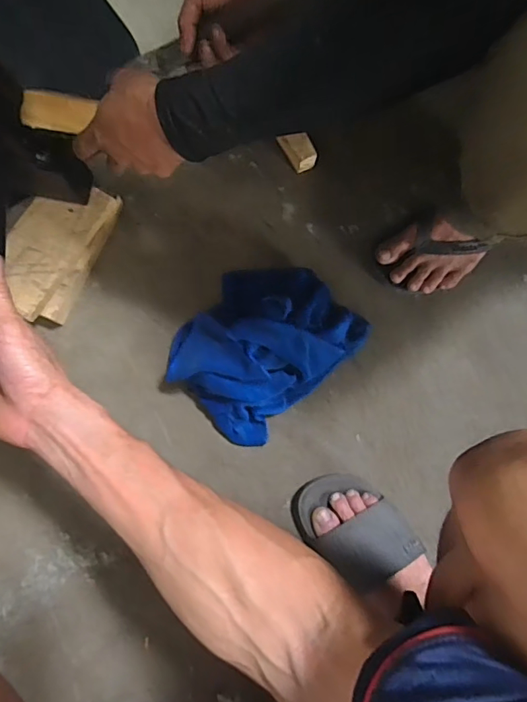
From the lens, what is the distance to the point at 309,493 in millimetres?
577

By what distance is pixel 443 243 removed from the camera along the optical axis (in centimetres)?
60.7

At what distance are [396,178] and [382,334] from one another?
20.4 cm

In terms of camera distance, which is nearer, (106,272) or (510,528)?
(510,528)

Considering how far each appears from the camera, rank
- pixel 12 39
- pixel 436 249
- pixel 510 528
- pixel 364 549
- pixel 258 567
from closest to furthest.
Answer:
pixel 510 528 < pixel 258 567 < pixel 364 549 < pixel 436 249 < pixel 12 39

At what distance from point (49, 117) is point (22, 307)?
0.218 meters

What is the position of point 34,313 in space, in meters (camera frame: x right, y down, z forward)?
(-0.269, -0.044, 0.567)

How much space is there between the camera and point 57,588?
1.834 feet

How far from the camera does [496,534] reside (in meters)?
0.207

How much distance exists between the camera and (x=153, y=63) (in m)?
0.567

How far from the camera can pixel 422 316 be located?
24.70 inches

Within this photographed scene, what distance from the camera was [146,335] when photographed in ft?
2.019

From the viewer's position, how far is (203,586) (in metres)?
0.310

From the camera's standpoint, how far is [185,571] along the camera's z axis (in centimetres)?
31.4

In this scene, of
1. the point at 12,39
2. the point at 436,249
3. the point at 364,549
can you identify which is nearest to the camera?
the point at 364,549

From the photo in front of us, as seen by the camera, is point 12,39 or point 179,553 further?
point 12,39

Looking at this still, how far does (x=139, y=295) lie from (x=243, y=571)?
0.409 meters

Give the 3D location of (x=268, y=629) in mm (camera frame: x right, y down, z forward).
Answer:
(3, 170, 295)

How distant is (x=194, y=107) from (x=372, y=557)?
0.478 metres

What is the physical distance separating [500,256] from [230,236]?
0.365m

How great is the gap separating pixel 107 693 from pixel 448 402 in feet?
1.711

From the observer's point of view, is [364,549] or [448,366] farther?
[448,366]

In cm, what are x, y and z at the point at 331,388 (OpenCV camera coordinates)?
(8.7, 4.8, 61.4)
